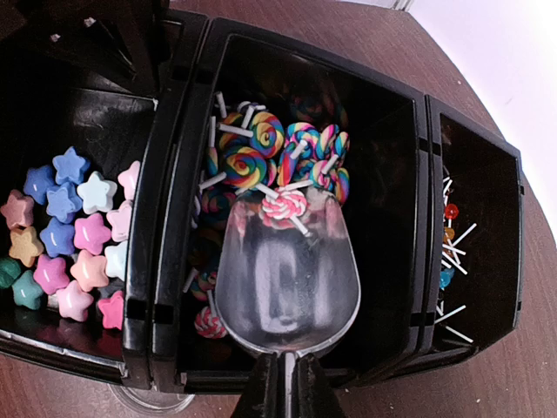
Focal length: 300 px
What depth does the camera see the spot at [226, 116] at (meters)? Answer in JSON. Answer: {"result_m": 0.154}
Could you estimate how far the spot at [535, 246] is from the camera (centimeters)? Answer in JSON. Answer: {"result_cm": 31.1}
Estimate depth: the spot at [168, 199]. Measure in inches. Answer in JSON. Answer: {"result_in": 3.8}
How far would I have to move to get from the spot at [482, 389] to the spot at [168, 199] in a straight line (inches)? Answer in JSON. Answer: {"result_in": 13.0}
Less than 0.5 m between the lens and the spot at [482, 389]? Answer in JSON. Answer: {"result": true}
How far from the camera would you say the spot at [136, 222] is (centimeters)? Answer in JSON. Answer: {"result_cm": 9.1}
